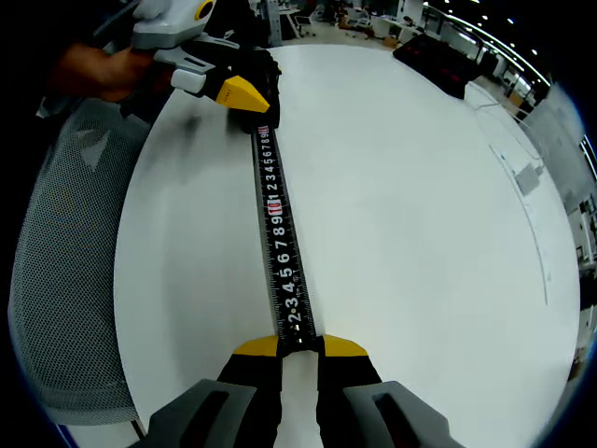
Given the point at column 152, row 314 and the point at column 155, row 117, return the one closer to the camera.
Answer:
The point at column 152, row 314
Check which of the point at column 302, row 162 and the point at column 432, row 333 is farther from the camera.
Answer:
The point at column 302, row 162
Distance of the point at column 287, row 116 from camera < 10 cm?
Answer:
No
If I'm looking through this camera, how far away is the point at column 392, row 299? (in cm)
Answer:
~13.1 cm
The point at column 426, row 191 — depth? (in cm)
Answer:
~16.0 cm
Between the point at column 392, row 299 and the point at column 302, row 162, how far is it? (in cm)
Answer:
~13.9 cm
